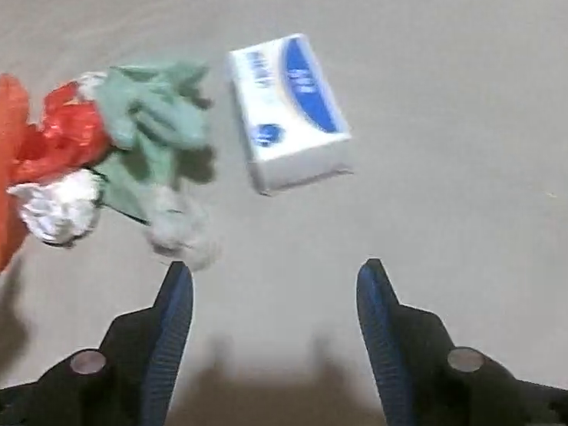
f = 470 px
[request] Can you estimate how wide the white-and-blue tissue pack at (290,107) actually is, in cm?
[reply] 5.6
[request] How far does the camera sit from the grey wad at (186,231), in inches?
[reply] 10.0
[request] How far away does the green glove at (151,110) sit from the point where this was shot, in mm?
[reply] 279
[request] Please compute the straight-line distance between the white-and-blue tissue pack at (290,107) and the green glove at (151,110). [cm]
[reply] 8.4
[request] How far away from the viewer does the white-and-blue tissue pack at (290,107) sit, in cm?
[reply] 28.0
